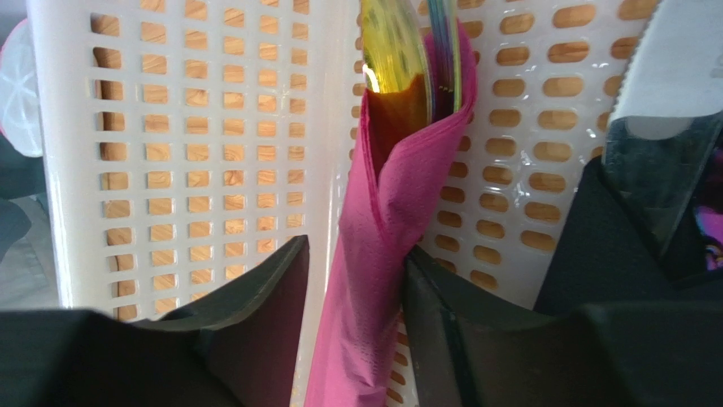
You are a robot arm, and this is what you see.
### How far do I need to slide sideways to line up with the magenta-pink paper napkin located at (382, 246)? A rough figure will do.
1cm right

### How much lateral travel brings the tool tip in line with the white perforated basket located at (170, 128)? A rough figure will do.
7cm left

### What's the approach-axis offset to the white perforated basket located at (170, 128) from the fingertips? A rough figure will do.
3cm

### Am I closer to the serrated knife blade located at (670, 68) or to the dark folded napkin located at (619, 255)?
The dark folded napkin

### What's the camera depth reading for the magenta-pink paper napkin located at (382, 246)? A rough figure will do.
12cm

